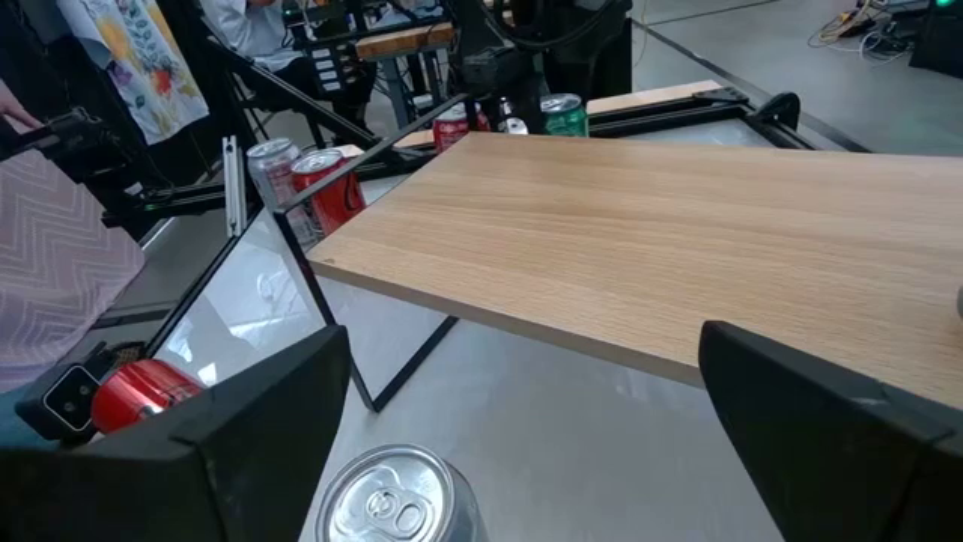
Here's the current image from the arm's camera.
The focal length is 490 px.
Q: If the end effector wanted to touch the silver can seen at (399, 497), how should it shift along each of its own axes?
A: 4.2 cm to the left; 8.9 cm down; 4.7 cm forward
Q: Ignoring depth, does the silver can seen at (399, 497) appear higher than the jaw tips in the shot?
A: no
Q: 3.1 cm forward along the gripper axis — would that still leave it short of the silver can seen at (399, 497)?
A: yes
